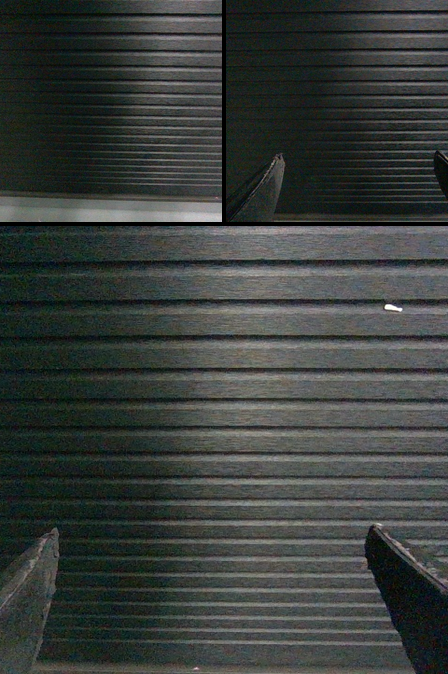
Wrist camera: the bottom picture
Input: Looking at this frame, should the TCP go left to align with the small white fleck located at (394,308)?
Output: no
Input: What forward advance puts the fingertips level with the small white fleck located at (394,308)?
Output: approx. 0.183 m
